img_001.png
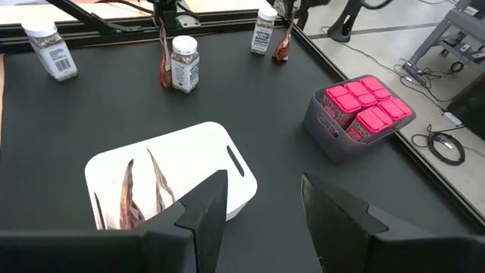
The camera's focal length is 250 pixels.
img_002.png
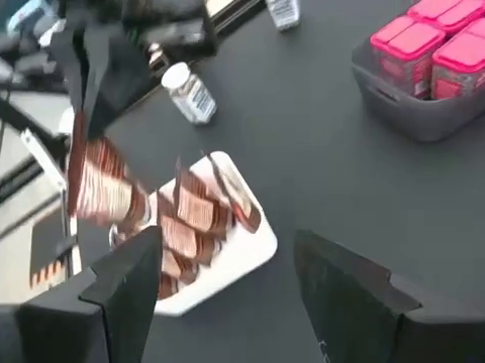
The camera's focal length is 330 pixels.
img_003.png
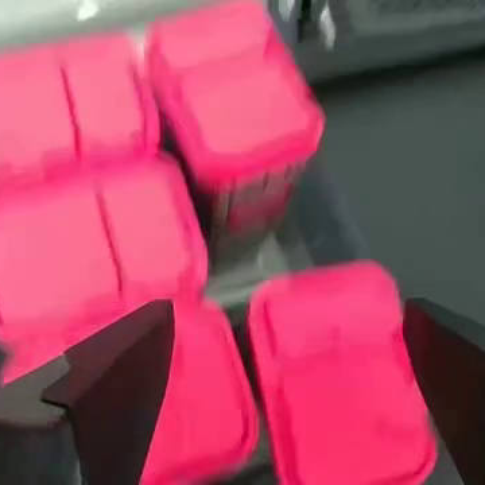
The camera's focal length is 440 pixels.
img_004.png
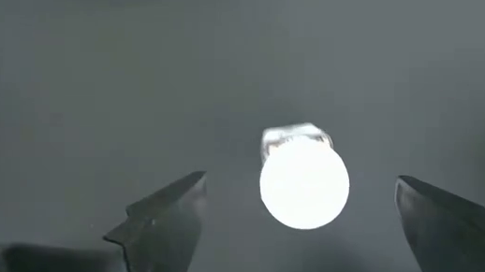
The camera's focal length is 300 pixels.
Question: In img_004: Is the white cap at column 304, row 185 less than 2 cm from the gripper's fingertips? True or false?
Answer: false

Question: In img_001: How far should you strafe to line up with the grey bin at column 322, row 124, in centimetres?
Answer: Roughly 13.9 cm right.

